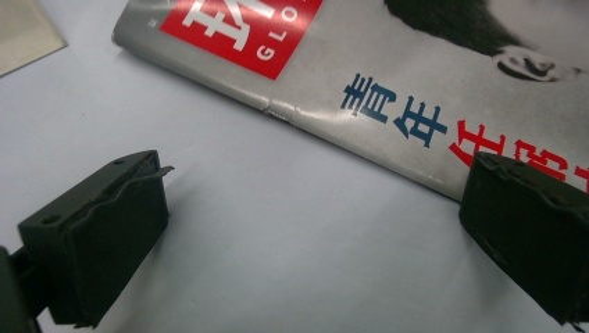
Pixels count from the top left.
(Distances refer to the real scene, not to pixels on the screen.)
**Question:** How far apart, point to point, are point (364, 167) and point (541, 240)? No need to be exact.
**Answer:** 2 inches

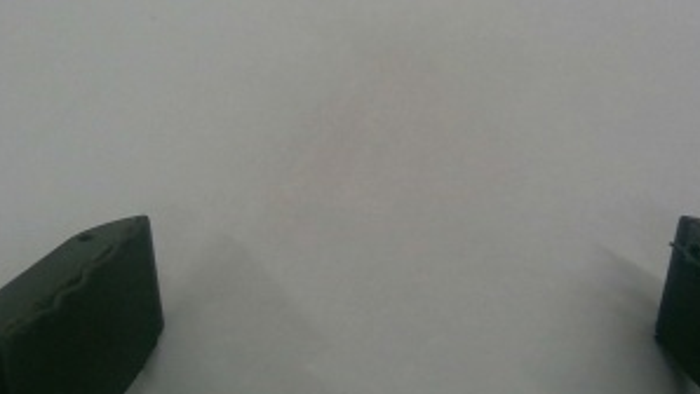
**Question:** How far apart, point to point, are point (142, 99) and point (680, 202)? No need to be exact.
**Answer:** 5 inches

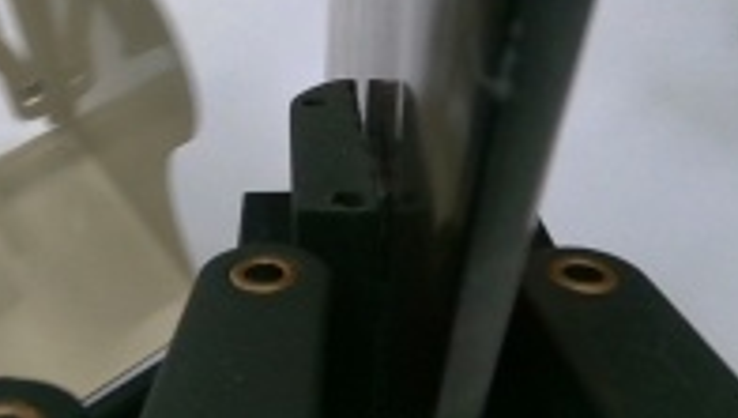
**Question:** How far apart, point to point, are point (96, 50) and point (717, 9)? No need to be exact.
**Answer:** 15 inches

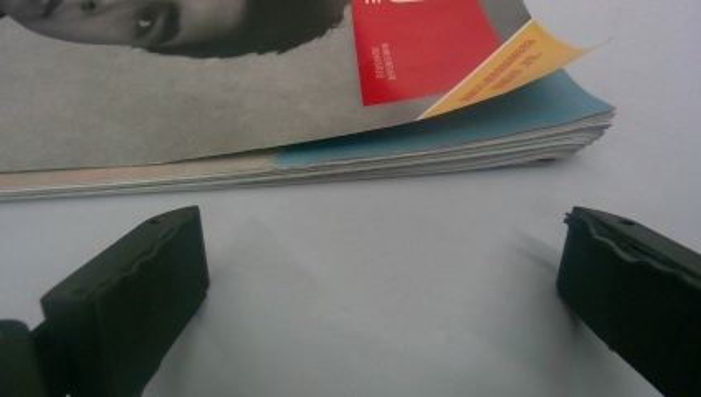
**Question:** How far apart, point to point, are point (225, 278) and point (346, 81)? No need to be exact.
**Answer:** 3 inches

